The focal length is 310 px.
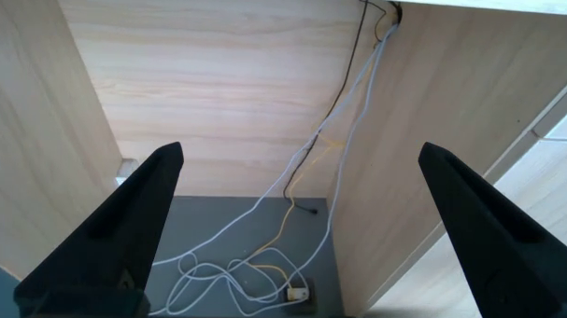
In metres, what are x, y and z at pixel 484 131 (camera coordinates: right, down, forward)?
(0.271, -0.036, 0.437)

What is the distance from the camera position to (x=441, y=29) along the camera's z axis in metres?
0.549

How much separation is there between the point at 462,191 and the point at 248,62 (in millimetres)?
748

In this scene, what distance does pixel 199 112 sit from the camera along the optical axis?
89.4cm

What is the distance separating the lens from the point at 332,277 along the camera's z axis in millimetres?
1006

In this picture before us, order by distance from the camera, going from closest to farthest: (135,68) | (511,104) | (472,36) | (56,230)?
(511,104)
(472,36)
(56,230)
(135,68)

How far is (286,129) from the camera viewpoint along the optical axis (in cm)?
94.7

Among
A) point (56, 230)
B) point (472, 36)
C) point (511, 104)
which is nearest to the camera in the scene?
point (511, 104)

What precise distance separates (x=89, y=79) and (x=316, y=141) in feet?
2.056

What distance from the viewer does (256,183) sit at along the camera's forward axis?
111.5 centimetres

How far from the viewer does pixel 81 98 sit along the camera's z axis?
77.0 centimetres

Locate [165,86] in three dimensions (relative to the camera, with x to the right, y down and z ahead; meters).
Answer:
(-0.305, -0.186, 0.831)

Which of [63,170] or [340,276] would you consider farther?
[340,276]

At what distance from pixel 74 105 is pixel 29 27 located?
18.2 cm

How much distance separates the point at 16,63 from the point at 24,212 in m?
0.272

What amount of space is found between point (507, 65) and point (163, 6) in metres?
0.644

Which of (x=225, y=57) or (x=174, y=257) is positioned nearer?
(x=225, y=57)

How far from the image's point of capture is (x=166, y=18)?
2.338ft

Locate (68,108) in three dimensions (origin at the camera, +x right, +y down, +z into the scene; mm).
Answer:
(-485, -113, 724)

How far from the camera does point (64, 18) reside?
0.703 m

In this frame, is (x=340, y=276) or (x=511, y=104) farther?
(x=340, y=276)

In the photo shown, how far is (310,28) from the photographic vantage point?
0.741m

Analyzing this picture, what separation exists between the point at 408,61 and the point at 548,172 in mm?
338
